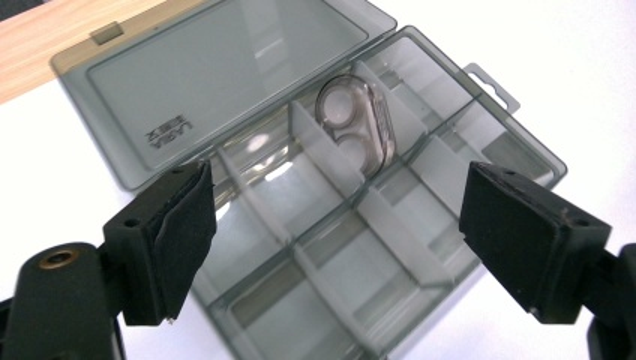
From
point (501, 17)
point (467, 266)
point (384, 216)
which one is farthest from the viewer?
point (501, 17)

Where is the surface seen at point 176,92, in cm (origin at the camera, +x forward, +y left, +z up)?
(21.2, 9.3, 5.7)

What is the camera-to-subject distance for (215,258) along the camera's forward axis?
18.8cm

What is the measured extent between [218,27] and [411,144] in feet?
0.541

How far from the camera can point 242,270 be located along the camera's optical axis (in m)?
0.187

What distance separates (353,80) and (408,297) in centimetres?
13.1

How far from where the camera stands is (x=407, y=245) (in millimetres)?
171

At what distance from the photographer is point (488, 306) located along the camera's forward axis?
19.1cm

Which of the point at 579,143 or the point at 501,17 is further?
the point at 501,17

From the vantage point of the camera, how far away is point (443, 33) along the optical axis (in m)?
0.265

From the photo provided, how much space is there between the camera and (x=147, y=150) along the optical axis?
0.189 meters

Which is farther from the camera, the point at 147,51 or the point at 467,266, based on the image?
the point at 147,51

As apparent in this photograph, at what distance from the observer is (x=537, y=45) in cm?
26.8

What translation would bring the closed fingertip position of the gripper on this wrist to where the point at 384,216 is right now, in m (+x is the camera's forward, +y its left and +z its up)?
(0.060, -0.025, -0.017)

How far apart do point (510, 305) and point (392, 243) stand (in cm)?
8.2

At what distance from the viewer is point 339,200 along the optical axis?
0.206 metres

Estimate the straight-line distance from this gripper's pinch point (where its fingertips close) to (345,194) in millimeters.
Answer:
87

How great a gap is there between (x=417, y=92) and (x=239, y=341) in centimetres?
19.7

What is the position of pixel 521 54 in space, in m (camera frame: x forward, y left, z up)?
(0.263, -0.165, 0.102)

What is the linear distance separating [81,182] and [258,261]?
12.0 cm

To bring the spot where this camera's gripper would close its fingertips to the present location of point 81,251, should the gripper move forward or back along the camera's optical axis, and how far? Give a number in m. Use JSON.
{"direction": "back", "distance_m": 0.045}

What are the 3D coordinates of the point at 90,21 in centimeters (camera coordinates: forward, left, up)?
(25.6, 18.0, 12.6)

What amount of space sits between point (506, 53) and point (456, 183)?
148mm

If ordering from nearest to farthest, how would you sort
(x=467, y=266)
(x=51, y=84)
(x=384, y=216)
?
(x=384, y=216) → (x=467, y=266) → (x=51, y=84)

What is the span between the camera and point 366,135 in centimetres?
19.0

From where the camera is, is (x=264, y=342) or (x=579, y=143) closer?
(x=264, y=342)

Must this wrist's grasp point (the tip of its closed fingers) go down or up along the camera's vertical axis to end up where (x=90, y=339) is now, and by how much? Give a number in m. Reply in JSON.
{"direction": "down", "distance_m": 0.022}
